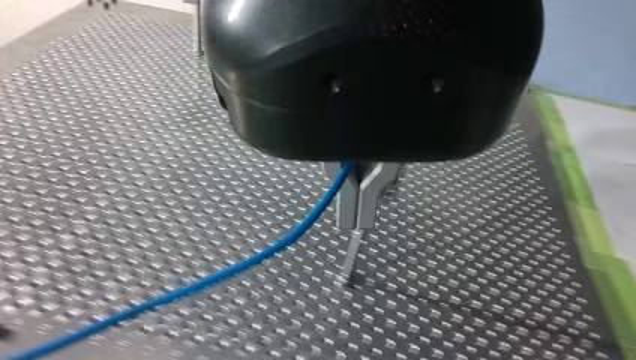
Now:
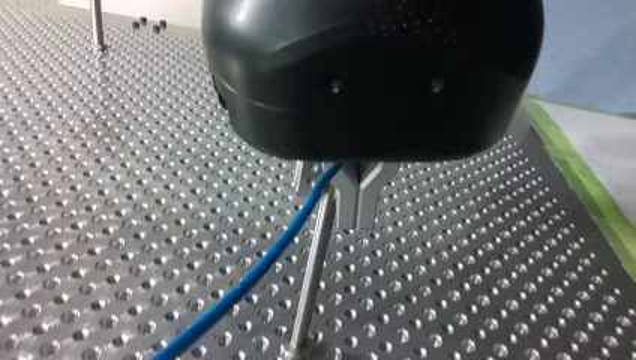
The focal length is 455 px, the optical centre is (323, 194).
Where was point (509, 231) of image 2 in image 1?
[498, 211]
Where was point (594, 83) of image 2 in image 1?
[608, 77]
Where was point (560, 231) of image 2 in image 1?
[537, 212]
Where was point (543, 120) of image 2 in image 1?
[552, 115]
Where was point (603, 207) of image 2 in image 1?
[579, 194]
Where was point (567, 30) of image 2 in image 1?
[587, 30]
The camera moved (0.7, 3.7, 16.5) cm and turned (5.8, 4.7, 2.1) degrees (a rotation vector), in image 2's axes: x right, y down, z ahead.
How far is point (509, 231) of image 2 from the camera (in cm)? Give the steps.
Match in image 1: (498, 211)
Lens distortion: small
With the camera's turn undone = (498, 211) rotated by (-5.8, -4.7, -2.1) degrees = (459, 251)
Parallax in x = 459 - 509 = -50 px
Pixels from centre = 459 - 323 = 136 px
Depth = (focal length * move right - pixels from centre * move ahead) / parallax = (455 * 0.7 - 136 * 16.5) / (-50) = (318.5 - 2244) / (-50) = -1925.5 / (-50) = 38.5 cm
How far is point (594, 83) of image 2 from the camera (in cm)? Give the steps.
Match in image 1: (608, 77)
Lens distortion: small
With the camera's turn undone = (608, 77) rotated by (-5.8, -4.7, -2.1) degrees = (550, 120)
Parallax in x = 550 - 594 = -44 px
Pixels from centre = 550 - 323 = 227 px
Depth = (focal length * move right - pixels from centre * move ahead) / parallax = (455 * 0.7 - 227 * 16.5) / (-44) = (318.5 - 3745.5) / (-44) = -3427 / (-44) = 77.9 cm
